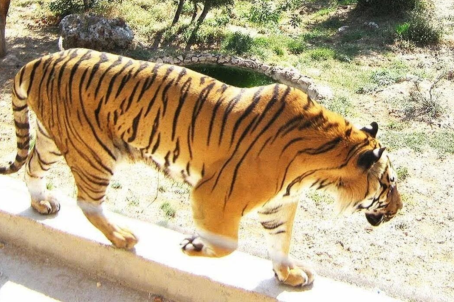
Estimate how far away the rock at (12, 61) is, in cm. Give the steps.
Opposite edges: (0, 60), (22, 64)
True size ≈ 32.5 cm
Size in the image = √((22 − 0)² + (64 − 60)²) = 22 px
Focal length ≈ 610 px
Distance from the camera = focal length × true size / size in the image = 610 × 32.5 / 22 = 901.1 cm
